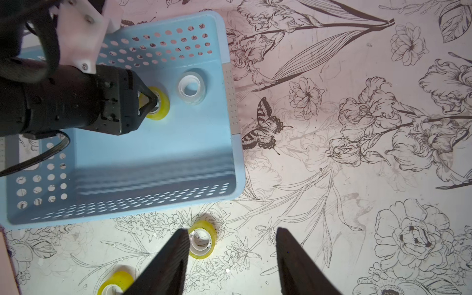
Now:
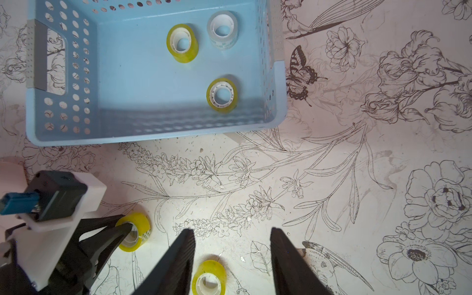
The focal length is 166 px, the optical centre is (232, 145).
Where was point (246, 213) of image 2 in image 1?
[225, 264]
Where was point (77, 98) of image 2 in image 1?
[52, 167]
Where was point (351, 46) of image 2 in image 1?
[312, 95]
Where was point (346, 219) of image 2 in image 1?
[321, 264]
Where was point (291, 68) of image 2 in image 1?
[258, 119]
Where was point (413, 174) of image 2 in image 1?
[380, 214]
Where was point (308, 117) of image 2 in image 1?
[277, 165]
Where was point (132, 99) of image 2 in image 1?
[108, 159]
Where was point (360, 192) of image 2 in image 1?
[331, 236]
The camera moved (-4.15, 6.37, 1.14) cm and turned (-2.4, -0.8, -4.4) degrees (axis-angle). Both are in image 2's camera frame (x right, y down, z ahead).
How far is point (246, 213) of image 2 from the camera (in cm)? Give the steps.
Match in image 1: (225, 264)
Lens distortion: small, but non-square pixels can throw off triangulation
Estimated depth ≈ 25.0 cm
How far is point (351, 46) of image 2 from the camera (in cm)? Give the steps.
Match in image 1: (312, 95)
Lens distortion: small, but non-square pixels can throw off triangulation
Estimated depth ≈ 25.0 cm
